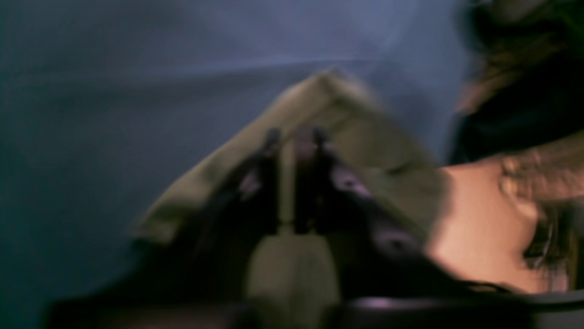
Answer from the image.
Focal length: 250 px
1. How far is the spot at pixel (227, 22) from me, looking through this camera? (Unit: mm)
about 268mm
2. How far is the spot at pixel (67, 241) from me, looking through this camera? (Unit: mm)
about 168mm
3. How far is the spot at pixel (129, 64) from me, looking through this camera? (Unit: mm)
about 217mm
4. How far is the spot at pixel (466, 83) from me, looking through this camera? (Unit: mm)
about 398mm
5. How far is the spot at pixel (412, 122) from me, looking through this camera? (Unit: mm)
about 329mm
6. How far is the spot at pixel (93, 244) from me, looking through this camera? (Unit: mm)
about 173mm
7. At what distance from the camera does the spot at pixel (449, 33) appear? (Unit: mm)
about 417mm
